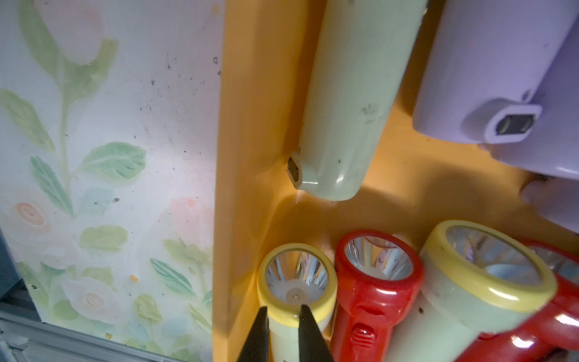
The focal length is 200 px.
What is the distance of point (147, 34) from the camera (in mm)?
109

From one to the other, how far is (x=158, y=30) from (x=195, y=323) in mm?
226

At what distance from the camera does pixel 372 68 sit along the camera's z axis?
7.1 centimetres

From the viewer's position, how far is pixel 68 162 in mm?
149

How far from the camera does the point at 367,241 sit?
12.2 cm

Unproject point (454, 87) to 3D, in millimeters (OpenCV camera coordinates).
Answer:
(61, -36, 72)

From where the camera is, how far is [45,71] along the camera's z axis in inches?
4.89

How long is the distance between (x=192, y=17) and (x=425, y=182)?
0.496ft

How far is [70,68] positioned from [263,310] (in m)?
0.171

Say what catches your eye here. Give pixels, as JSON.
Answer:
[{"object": "pale green flashlight", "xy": [295, 291]}]

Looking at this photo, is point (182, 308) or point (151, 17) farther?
point (182, 308)

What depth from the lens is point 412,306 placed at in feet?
0.371

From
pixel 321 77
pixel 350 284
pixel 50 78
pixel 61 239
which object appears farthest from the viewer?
pixel 61 239

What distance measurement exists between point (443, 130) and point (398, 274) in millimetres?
69

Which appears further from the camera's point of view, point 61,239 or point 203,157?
point 61,239

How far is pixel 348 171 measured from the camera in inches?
3.48

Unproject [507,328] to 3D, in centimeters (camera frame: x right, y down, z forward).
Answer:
(10.3, 5.7, 9.2)

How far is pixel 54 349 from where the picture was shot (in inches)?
10.42
